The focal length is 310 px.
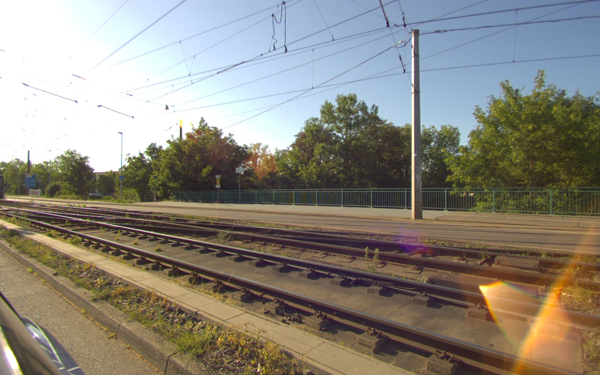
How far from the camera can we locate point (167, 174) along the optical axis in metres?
37.9

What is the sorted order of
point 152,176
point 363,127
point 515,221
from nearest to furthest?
point 515,221 < point 363,127 < point 152,176

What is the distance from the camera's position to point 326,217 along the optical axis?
1562 cm

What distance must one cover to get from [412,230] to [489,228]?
9.38 ft

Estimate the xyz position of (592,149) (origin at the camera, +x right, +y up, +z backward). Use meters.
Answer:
(14.89, 1.78, -15.63)

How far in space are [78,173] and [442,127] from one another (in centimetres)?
6624

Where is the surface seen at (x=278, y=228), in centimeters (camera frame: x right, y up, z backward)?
(-57, -139, -1048)

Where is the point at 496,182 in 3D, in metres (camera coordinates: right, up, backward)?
(11.42, 0.23, -17.70)

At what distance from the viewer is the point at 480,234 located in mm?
8965

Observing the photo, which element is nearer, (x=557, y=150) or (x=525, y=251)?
(x=525, y=251)

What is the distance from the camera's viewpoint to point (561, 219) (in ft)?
44.0

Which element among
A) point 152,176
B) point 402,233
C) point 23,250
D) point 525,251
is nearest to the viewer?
point 525,251

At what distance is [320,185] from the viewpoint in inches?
1377

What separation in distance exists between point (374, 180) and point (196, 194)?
76.1 ft

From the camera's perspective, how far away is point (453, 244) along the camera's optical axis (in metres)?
7.53

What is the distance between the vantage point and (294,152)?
41.7 m

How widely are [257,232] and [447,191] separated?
1290 centimetres

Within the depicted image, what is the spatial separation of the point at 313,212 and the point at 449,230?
10.6 meters

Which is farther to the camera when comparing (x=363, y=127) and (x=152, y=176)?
(x=152, y=176)

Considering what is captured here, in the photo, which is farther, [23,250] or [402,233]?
[402,233]

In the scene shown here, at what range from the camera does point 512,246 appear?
267 inches

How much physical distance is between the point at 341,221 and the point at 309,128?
100 feet

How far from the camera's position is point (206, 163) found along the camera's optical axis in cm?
3790
